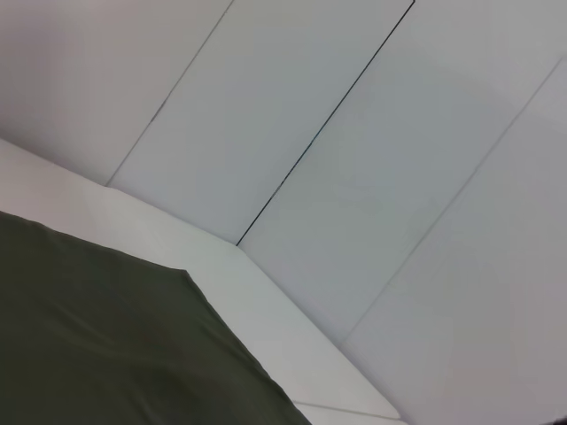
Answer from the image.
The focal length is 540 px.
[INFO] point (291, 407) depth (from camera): 659 mm
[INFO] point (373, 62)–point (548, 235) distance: 562 mm
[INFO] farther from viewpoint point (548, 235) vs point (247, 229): point (247, 229)
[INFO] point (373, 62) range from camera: 1250 mm
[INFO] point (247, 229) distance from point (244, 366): 646 mm
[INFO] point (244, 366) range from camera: 691 mm
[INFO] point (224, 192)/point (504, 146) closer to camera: point (504, 146)
